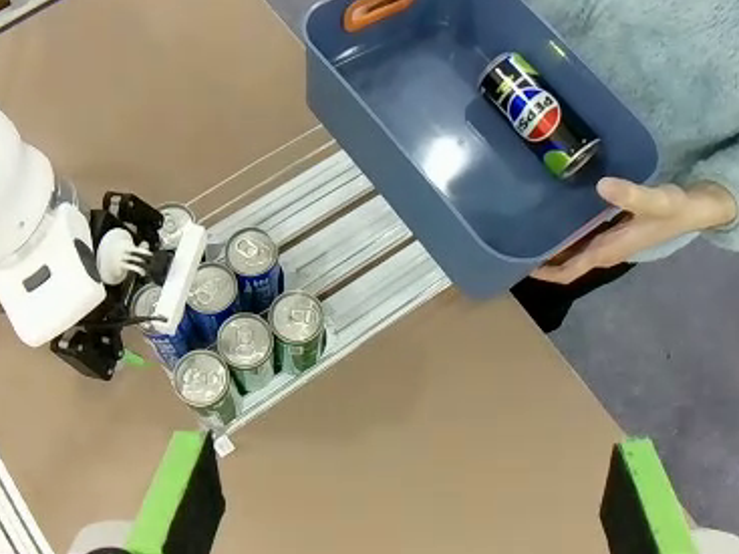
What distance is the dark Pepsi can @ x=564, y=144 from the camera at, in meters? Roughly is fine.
Relative to the camera, the dark Pepsi can @ x=564, y=144 sits at a depth of 0.67 m.

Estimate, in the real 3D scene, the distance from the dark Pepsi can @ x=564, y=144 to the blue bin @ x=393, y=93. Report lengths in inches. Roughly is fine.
The straight-line distance between the dark Pepsi can @ x=564, y=144 and the blue bin @ x=393, y=93 is 7 in.

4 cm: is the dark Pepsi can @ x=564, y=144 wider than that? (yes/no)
yes

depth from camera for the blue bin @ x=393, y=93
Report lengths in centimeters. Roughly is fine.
The blue bin @ x=393, y=93 has a depth from the camera of 71 cm.

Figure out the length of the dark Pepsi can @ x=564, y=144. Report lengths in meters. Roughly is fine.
The longest measurement of the dark Pepsi can @ x=564, y=144 is around 0.13 m.

